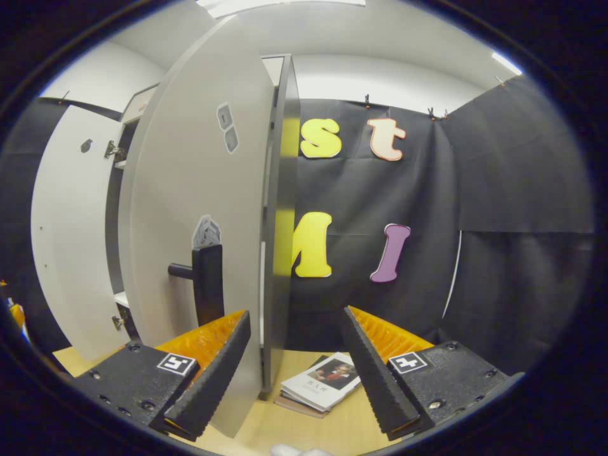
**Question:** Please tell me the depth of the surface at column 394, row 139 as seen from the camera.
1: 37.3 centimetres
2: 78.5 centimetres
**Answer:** 2: 78.5 centimetres

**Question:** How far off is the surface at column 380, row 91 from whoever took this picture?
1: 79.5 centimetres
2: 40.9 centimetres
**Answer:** 1: 79.5 centimetres

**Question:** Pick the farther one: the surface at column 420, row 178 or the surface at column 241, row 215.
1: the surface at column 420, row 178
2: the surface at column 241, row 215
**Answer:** 1: the surface at column 420, row 178

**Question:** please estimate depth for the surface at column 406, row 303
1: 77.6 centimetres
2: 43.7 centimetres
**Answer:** 1: 77.6 centimetres

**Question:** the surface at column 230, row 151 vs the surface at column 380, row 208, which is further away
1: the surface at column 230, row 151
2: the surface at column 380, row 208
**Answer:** 2: the surface at column 380, row 208

